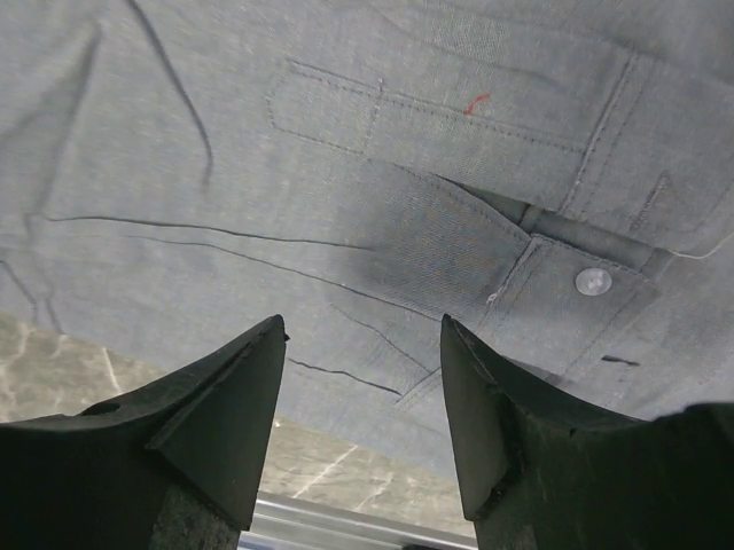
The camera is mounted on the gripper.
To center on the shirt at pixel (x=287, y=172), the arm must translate left.
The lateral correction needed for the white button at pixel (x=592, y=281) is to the right.
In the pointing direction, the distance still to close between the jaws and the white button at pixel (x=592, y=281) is 3cm.
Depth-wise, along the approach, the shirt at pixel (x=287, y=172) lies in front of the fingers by 6cm.
